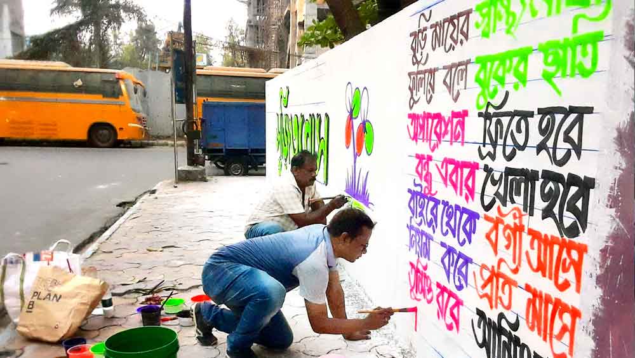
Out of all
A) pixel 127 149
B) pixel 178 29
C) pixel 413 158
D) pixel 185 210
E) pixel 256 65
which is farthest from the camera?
pixel 256 65

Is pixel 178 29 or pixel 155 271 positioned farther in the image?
pixel 178 29

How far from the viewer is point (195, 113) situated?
1322cm

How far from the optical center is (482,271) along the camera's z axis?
221 cm

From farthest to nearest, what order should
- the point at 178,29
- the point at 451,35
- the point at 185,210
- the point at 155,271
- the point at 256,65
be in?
the point at 256,65 > the point at 178,29 > the point at 185,210 > the point at 155,271 > the point at 451,35

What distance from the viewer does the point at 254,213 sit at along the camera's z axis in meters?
3.99

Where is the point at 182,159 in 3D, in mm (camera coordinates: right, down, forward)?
(-4440, -648, 16438)

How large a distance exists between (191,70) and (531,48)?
10.8 metres

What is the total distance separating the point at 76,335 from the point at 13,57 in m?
29.1

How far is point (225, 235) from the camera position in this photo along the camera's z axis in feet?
20.0

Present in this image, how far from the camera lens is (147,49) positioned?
3444cm

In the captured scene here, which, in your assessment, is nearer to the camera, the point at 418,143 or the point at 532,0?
the point at 532,0

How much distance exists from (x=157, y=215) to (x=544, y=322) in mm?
6305

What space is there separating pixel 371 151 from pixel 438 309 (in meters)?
1.36

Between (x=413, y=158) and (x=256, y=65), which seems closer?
(x=413, y=158)

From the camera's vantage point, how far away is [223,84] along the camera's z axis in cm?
1769

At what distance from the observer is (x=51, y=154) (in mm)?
15797

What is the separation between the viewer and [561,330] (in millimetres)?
1741

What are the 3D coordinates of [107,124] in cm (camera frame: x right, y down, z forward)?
(-763, -198, 1816)

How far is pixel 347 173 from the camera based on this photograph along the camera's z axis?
423cm

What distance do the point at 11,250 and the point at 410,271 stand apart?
4.82 metres

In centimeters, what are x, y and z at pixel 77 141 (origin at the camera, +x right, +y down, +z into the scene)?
(-922, -144, 1917)

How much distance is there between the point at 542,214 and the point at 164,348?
184cm
